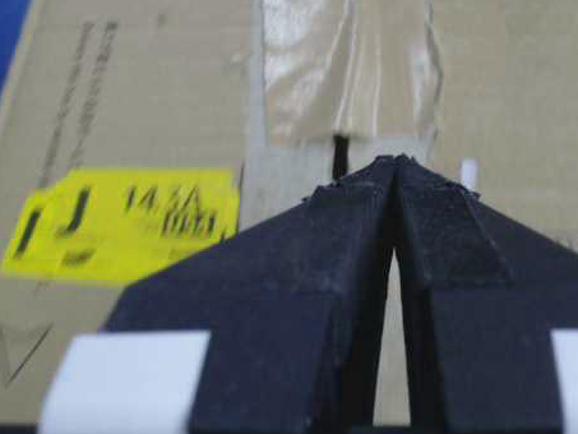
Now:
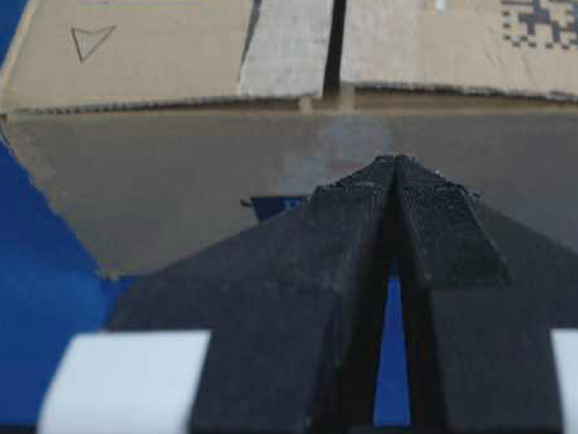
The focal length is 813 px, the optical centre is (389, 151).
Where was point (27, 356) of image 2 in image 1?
out of view
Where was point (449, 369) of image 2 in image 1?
on the gripper
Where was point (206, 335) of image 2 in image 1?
on the gripper
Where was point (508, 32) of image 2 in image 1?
hidden
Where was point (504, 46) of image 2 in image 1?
hidden
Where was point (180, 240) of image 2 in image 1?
out of view
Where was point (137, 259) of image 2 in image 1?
out of view
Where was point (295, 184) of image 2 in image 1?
out of view
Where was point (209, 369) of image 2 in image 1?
on the gripper
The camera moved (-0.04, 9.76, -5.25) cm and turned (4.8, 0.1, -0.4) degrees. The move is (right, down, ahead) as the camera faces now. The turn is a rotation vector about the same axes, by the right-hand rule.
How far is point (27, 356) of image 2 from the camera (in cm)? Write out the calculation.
In image 1: out of view, so can't triangulate
Estimated depth ≈ 29.8 cm
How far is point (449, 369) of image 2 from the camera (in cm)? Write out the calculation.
In image 1: it moves with the camera, so can't triangulate
Estimated depth ≈ 6.5 cm
